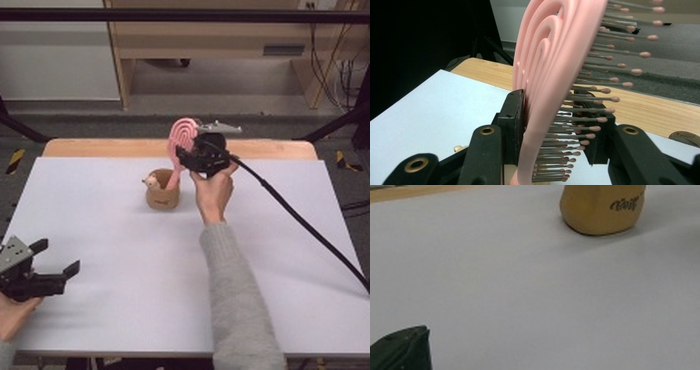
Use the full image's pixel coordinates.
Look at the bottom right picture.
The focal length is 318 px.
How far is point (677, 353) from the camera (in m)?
0.208
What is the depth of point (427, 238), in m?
0.298
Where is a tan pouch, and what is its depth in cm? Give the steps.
Position in the image: (607, 188)
Edge pixels: (563, 190), (645, 190)
Size in pixels = 645 - 563 = 82 px
True size ≈ 7.9 cm
Depth = focal length * true size / size in pixels = 318 * 7.9 / 82 = 30.6 cm
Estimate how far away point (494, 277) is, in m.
0.258
